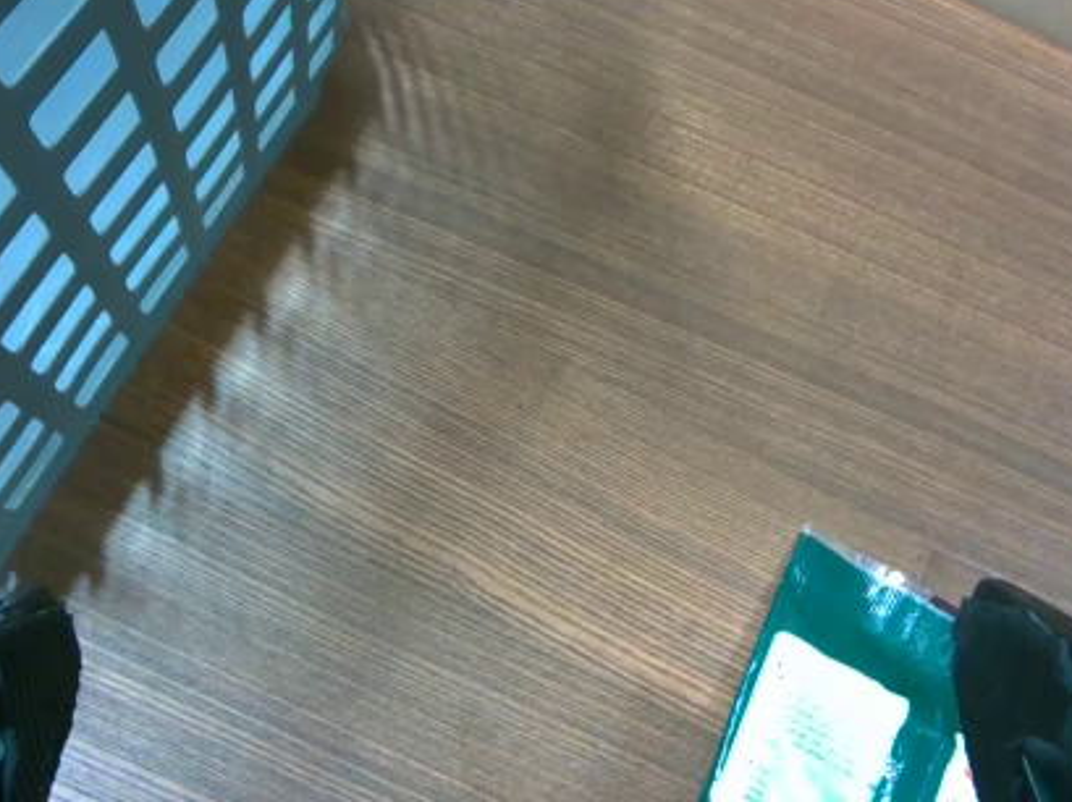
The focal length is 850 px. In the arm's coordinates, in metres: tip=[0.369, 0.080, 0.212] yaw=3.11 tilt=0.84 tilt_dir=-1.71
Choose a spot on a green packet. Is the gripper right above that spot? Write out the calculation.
Green packet: at (842, 722)
Going straight down, the gripper lands at: (448, 655)
Error right in the picture ~ 0.141 m
Error up in the picture ~ -0.022 m
Picture right, in the arm's axes = (cos(yaw), sin(yaw)) = (cos(3.11), sin(3.11)) = (-1.000, 0.032)
Picture up, in the arm's axes = (-sin(yaw), cos(yaw)) = (-0.032, -1.000)
Move = error right * picture right + error up * picture up = 0.141 * (-1.000, 0.032) + (-0.022) * (-0.032, -1.000) = (-0.140, 0.027) m
Target = tip + move = (0.369, 0.080) + (-0.140, 0.027) = (0.229, 0.107) m
Distance to move = sqrt((-0.140)**2 + 0.027**2) = 0.143 m
Lined up (within 0.02 m)? 0.143 >= 0.02, so no
